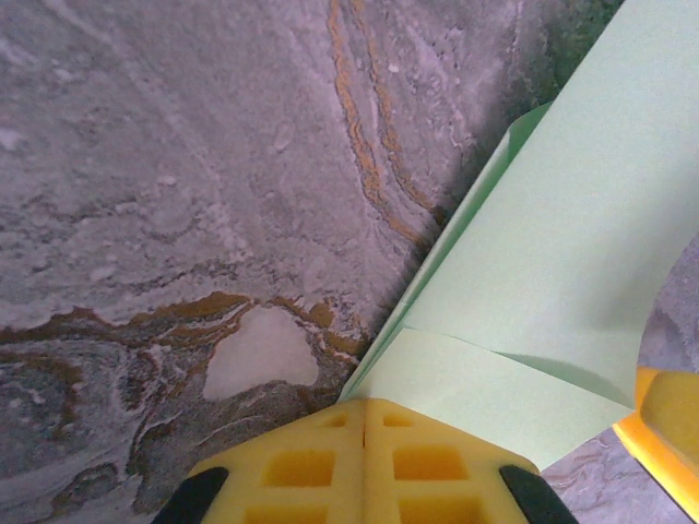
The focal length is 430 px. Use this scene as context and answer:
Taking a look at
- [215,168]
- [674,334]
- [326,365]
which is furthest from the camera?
[674,334]

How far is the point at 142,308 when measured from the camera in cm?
6.2

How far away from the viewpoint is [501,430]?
11.7cm

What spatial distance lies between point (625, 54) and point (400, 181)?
0.06 m

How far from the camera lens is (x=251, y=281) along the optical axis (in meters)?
0.07

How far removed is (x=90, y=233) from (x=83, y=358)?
19 millimetres

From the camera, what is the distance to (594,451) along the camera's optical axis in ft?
0.56

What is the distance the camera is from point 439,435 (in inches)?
2.82

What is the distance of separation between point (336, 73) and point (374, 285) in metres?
0.04

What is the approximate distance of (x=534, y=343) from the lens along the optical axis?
0.11 meters

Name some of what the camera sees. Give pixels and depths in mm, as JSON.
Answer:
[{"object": "paper", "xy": [568, 218], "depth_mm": 102}]

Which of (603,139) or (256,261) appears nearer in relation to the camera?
(256,261)

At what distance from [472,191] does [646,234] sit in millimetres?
68

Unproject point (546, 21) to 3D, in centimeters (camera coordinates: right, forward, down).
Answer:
(3.7, 8.2, -4.7)

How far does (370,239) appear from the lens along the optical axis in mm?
79

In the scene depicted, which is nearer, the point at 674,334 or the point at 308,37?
the point at 308,37

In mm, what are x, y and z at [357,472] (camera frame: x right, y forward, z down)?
(0, 62, 30)

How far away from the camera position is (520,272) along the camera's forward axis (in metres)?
0.10
